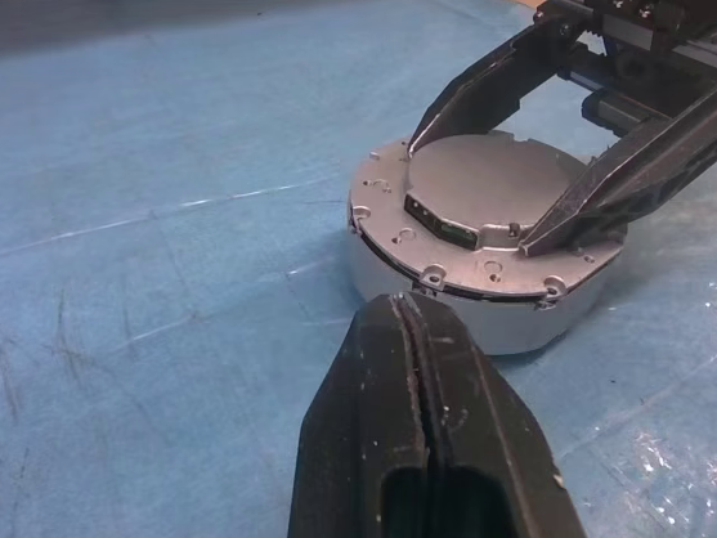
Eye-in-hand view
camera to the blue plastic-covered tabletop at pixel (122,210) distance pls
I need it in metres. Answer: About 0.230 metres.
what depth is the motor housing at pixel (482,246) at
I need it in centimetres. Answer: Estimated at 15.9 centimetres.
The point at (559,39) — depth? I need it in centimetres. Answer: Depth: 18.3 centimetres.
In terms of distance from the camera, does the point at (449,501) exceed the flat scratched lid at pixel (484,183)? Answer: Nope
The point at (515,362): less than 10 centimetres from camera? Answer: Nope
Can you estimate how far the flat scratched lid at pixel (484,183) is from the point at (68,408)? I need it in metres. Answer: I'd say 0.151 metres.
